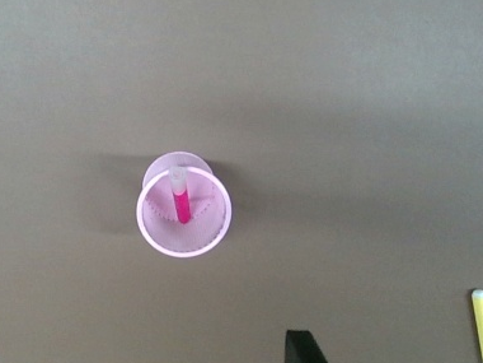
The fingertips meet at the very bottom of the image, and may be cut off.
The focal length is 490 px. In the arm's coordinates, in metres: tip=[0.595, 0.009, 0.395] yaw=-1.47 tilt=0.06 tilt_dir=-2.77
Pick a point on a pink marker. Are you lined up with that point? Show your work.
Pink marker: at (179, 200)
Where the gripper would land: (156, 176)
Offset right in the image ≈ 0.025 m
Offset up in the image ≈ -0.016 m
Image right, in the arm's axes = (cos(yaw), sin(yaw)) = (cos(-1.47), sin(-1.47)) = (0.101, -0.995)
Image up, in the arm's axes = (-sin(yaw), cos(yaw)) = (0.995, 0.101)
Move = offset right × image right + offset up × image up = 0.025 × (0.101, -0.995) + (-0.016) × (0.995, 0.101) = (-0.013, -0.026) m
Goal = tip + move = (0.595, 0.009) + (-0.013, -0.026) = (0.582, -0.017) m
Distance to move = √((-0.013)² + (-0.026)²) = 0.029 m
Lined up (within 0.02 m)? 0.029 ≥ 0.02, so no
